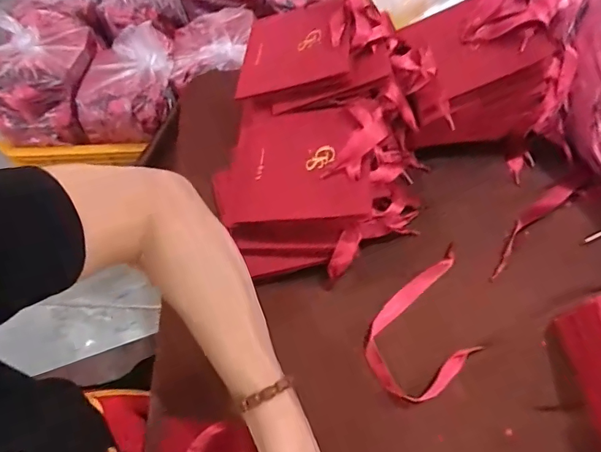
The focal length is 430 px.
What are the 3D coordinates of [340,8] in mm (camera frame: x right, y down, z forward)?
(45, -247, 485)

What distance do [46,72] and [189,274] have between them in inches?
21.78

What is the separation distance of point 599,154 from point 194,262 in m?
0.47

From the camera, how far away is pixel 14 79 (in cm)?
65.3

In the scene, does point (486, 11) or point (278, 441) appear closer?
point (278, 441)

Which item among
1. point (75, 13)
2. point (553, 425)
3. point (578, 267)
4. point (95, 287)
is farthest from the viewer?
point (95, 287)

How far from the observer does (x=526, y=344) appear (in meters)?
0.43

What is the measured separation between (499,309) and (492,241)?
79mm

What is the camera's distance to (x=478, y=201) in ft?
1.67

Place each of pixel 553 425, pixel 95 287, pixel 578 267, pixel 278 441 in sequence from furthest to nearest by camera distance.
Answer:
pixel 95 287 → pixel 578 267 → pixel 553 425 → pixel 278 441

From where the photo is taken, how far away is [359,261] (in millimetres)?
478

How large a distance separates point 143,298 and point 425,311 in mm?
757

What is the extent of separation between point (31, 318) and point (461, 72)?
1.01 m

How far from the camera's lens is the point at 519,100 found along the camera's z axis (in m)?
0.49

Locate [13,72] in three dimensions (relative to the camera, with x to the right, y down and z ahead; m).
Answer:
(-0.440, -0.236, 0.654)

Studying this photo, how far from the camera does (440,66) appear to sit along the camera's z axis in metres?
0.49

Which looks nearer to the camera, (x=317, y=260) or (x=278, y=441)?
(x=278, y=441)

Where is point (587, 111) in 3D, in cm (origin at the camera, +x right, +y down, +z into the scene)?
(31.9, -12.7, 47.4)

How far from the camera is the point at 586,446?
1.245 ft

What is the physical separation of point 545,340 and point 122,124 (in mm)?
637

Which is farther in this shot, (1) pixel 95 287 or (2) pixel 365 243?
(1) pixel 95 287

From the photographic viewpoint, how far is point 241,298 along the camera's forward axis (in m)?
0.30

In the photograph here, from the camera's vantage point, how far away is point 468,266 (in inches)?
18.76
